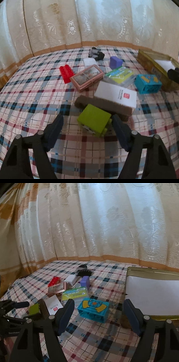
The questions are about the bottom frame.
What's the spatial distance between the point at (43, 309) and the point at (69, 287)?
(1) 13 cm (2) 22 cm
(1)
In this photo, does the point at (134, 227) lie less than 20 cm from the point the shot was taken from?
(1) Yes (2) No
(2)
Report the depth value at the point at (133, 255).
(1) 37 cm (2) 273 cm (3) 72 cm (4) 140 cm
(1)
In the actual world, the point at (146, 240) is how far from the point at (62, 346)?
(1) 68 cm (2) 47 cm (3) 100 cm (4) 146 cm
(2)
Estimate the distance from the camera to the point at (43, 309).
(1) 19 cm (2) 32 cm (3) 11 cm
(1)
